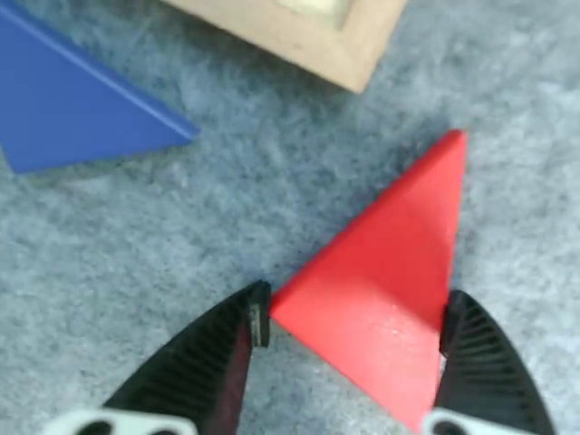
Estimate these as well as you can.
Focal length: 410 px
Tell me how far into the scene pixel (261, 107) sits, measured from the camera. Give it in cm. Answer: The depth is 10.0 cm.
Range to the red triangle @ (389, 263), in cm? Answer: It's 10.4 cm away.
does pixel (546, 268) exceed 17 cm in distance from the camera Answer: no
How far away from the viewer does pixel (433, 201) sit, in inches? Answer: That's 3.8 in.
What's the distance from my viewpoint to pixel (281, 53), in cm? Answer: Looks like 8.8 cm.
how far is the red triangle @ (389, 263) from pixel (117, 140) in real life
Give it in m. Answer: Somewhere around 0.072 m.
